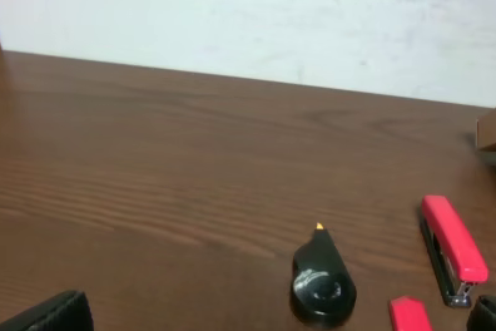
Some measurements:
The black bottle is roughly 1.7 in across.
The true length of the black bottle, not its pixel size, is 2.4 in.
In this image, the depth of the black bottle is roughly 10.9 in.
